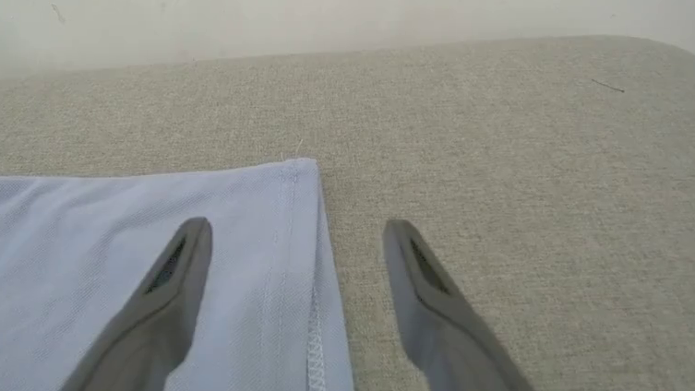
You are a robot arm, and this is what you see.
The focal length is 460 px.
Tell me the depth offset from the spot at pixel (x=595, y=210) to the spot at pixel (x=226, y=11). Measure in centimeters. -> 20.2 cm, approximately.
The bottom hem @ (x=325, y=357) — depth (centimeters)? -> About 17.5 cm.
Report the point-to-point distance between the bottom hem @ (x=325, y=357) and the spot at pixel (x=109, y=32). Measure in centimeters. -> Looks like 42.5 cm.
When you look at this picture and think about how far things are from the camera, which would you say is nearer, the spot at pixel (x=252, y=299) or the spot at pixel (x=373, y=216)? -> The spot at pixel (x=252, y=299) is the nearer one.
